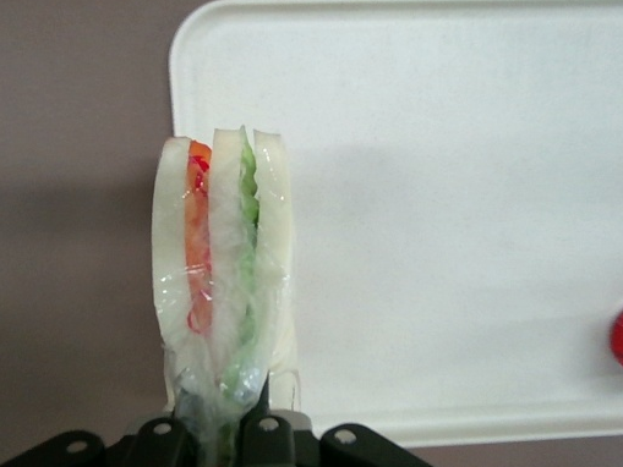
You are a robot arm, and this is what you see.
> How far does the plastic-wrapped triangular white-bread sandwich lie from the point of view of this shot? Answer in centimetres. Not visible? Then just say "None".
Maybe 12.6 cm.
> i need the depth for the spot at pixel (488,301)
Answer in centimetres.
Somewhere near 30.5 cm.
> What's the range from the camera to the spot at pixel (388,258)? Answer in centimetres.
Close to 29.3 cm.
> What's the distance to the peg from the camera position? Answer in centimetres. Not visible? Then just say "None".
None
